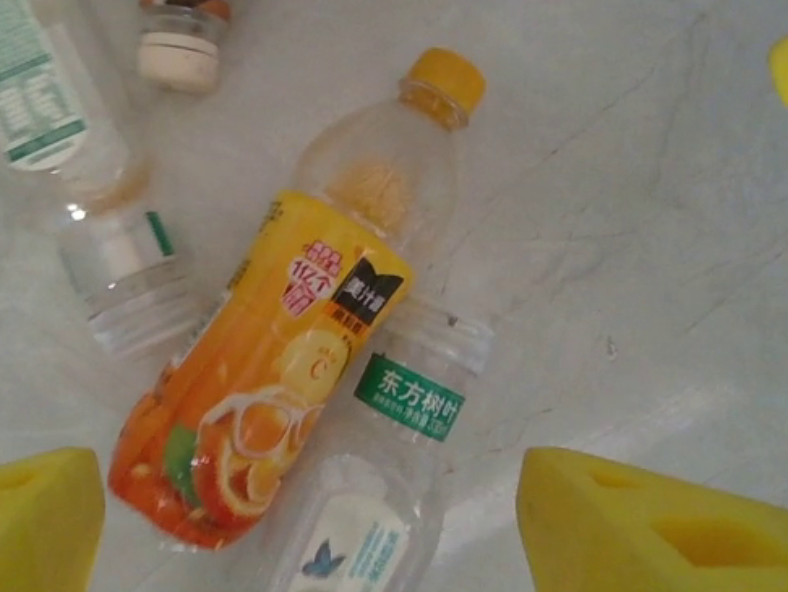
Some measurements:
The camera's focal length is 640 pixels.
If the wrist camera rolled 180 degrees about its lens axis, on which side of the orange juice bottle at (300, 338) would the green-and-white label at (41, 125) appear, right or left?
Right
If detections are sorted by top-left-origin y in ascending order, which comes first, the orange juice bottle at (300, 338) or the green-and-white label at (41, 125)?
The green-and-white label
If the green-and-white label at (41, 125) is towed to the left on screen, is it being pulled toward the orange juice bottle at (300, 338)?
No
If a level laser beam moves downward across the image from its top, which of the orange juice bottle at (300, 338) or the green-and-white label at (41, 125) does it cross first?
The green-and-white label
